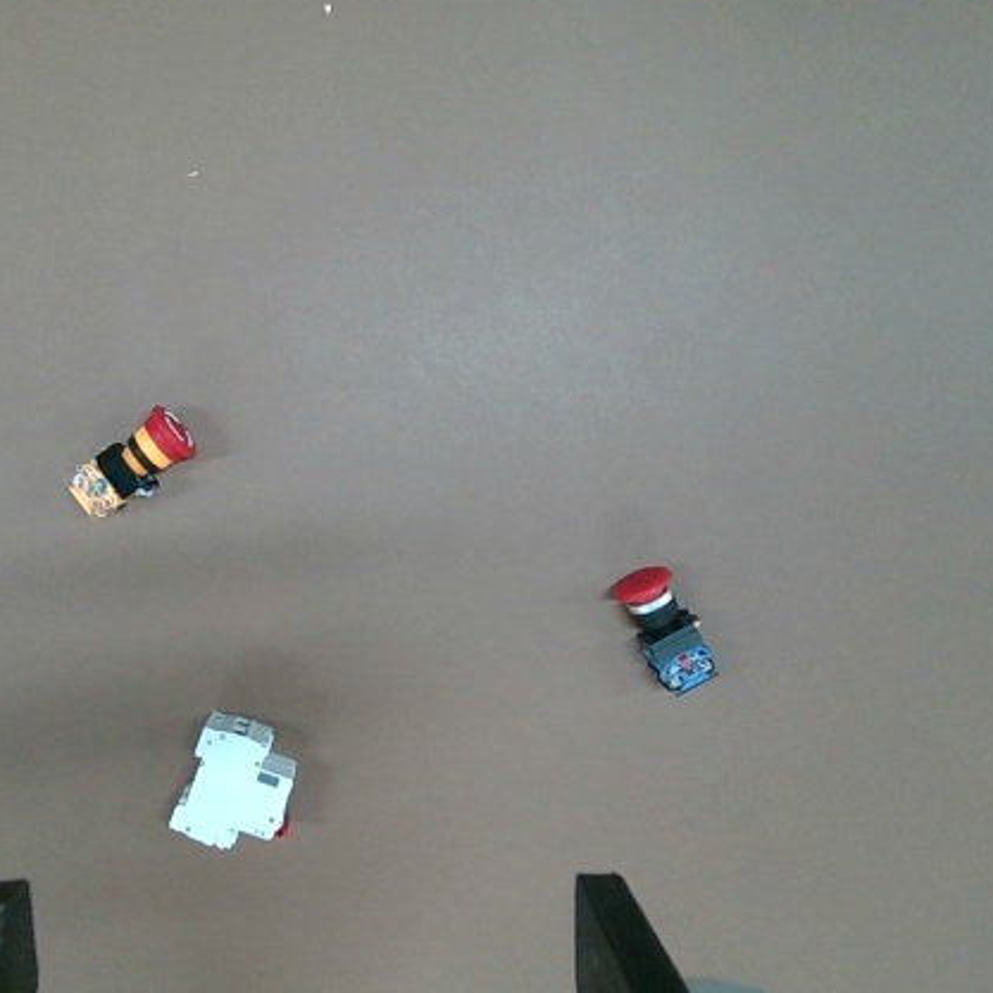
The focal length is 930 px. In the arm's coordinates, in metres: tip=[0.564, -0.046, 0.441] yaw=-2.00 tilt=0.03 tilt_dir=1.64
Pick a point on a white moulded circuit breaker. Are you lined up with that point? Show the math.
White moulded circuit breaker: pixel (241, 791)
Spot straight below the gripper: (358, 562)
Gap right in the picture ≈ -0.076 m
Gap up in the picture ≈ -0.142 m
Picture right, in the arm's axes = (cos(yaw), sin(yaw)) = (cos(-2.00), sin(-2.00)) = (-0.416, -0.909)
Picture up, in the arm's axes = (-sin(yaw), cos(yaw)) = (0.909, -0.416)
Move = gap right × picture right + gap up × picture up = -0.076 × (-0.416, -0.909) + (-0.142) × (0.909, -0.416) = (-0.097, 0.128) m
Goal = tip + move = (0.564, -0.046) + (-0.097, 0.128) = (0.467, 0.082) m
Length of the move = √((-0.097)² + 0.128²) = 0.161 m
Lined up (within 0.02 m)? 0.161 ≥ 0.02, so no
